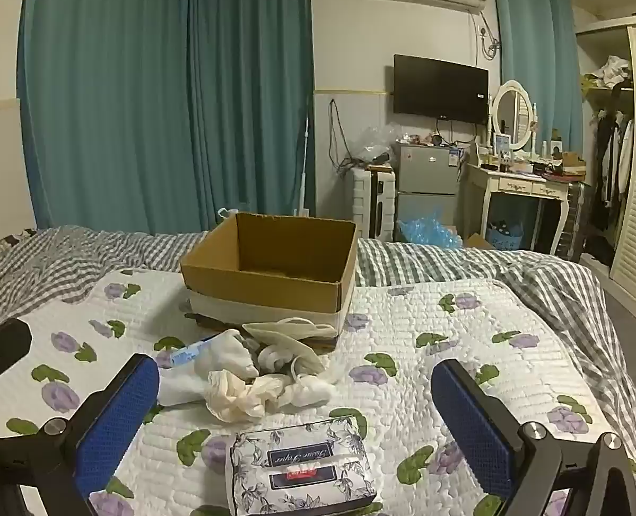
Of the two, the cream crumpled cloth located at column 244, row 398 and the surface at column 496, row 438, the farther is the cream crumpled cloth located at column 244, row 398.
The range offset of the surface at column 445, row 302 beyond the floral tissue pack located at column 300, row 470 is 29.2 centimetres.
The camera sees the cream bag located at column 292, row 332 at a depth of 35.6 centimetres.
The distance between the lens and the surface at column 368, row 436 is 29.6 centimetres.
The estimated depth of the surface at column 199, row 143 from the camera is 221.1 centimetres.
